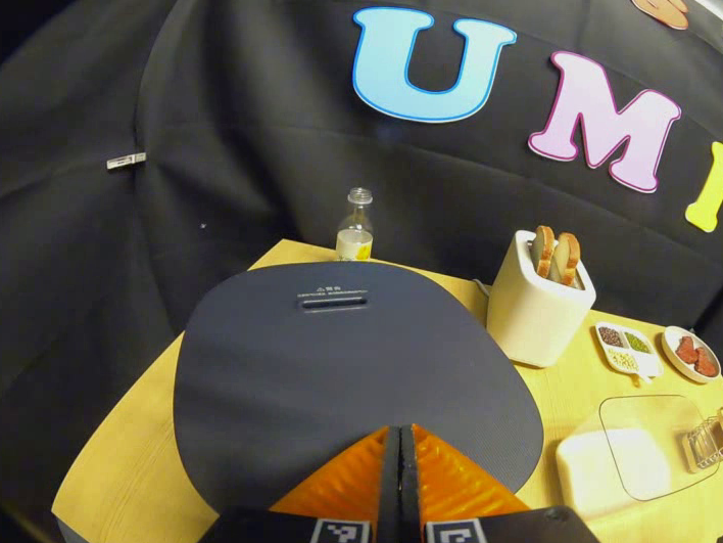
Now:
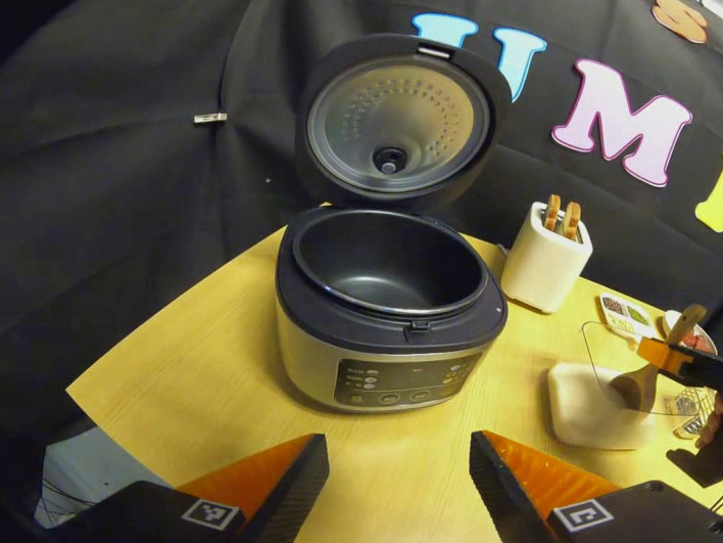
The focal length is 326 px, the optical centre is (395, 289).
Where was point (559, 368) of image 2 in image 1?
[568, 443]
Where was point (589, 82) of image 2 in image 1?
[568, 78]
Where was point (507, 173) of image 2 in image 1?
[478, 192]
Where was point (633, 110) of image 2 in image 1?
[618, 109]
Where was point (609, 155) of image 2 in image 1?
[593, 163]
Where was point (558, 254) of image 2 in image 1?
[557, 307]
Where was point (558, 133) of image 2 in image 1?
[535, 141]
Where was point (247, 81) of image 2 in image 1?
[166, 111]
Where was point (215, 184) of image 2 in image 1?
[145, 235]
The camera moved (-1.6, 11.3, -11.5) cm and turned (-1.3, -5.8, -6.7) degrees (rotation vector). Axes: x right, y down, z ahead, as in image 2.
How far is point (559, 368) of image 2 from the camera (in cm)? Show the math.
Match in image 1: (568, 443)
Lens distortion: too large to triangulate
Estimated depth ≈ 42.6 cm
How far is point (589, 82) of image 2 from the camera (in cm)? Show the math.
Match in image 1: (568, 78)
Lens distortion: too large to triangulate
Estimated depth ≈ 51.8 cm
